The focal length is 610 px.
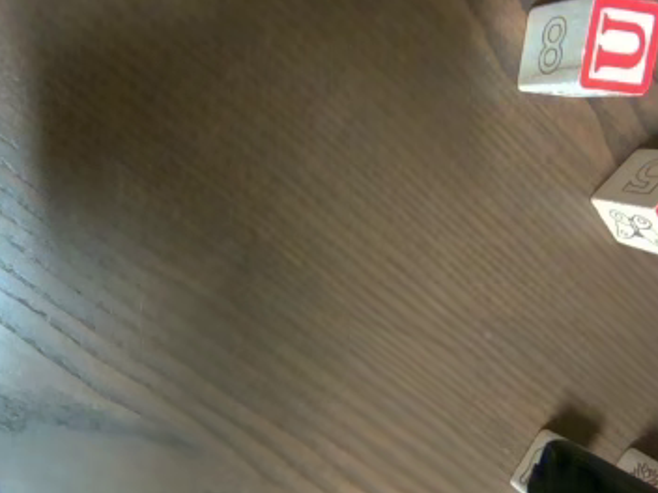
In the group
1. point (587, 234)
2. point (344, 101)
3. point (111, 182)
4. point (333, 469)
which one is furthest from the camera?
point (587, 234)

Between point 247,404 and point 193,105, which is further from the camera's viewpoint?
point 247,404

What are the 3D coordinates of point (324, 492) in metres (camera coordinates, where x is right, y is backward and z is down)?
(-0.003, -0.252, 0.102)

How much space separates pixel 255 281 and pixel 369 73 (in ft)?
0.276

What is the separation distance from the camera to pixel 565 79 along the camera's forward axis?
227 mm

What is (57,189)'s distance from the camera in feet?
0.606

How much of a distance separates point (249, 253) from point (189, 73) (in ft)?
0.212

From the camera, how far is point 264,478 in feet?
0.783

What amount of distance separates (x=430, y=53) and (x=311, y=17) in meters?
0.048

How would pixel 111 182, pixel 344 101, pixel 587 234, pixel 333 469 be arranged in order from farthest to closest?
1. pixel 587 234
2. pixel 333 469
3. pixel 344 101
4. pixel 111 182

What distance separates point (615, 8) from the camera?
0.721ft

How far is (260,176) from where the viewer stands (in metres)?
0.212

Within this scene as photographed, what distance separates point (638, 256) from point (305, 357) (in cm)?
16.0

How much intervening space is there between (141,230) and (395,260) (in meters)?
0.099

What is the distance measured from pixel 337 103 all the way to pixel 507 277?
0.105 m

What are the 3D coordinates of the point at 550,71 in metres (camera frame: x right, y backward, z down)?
(0.077, -0.233, -0.062)

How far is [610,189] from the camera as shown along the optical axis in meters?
0.269

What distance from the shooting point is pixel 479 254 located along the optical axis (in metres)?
0.257

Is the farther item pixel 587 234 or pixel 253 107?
pixel 587 234

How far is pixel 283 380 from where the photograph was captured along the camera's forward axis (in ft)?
0.763

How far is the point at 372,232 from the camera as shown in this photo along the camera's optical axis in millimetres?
235

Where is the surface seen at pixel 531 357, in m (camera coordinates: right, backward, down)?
(0.087, -0.280, 0.049)

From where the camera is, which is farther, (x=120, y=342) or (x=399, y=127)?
(x=399, y=127)
